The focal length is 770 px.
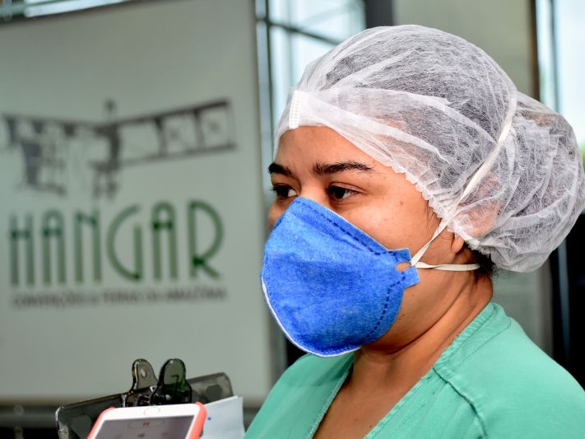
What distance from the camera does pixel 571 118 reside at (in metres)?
3.47

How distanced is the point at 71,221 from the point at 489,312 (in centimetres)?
272

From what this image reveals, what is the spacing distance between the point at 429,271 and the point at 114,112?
258 cm

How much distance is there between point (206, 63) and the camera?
3278 mm

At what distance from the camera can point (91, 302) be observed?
3508 mm

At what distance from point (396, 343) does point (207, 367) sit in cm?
219

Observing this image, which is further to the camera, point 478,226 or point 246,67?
point 246,67

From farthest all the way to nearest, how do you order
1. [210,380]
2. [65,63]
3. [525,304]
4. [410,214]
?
1. [65,63]
2. [525,304]
3. [210,380]
4. [410,214]

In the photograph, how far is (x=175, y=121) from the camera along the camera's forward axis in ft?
10.9

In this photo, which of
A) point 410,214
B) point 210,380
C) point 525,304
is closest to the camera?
point 410,214

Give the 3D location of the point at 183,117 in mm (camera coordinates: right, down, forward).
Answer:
(-470, -438, 3311)

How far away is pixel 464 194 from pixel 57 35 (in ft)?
9.57

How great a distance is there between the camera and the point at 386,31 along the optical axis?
1218 millimetres

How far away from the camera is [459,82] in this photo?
3.75 ft

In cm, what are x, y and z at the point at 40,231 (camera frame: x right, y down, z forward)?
(-117, 6, 359)

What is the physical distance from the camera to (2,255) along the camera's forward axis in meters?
3.68

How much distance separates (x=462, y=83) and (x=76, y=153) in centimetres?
270

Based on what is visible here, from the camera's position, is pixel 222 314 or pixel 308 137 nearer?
pixel 308 137

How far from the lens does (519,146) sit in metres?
1.19

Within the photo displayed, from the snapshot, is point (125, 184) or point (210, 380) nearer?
point (210, 380)

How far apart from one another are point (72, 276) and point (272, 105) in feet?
4.06

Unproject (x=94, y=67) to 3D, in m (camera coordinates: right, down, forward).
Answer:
(-0.90, -0.69, 3.51)

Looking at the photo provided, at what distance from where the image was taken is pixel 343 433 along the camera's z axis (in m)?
1.21
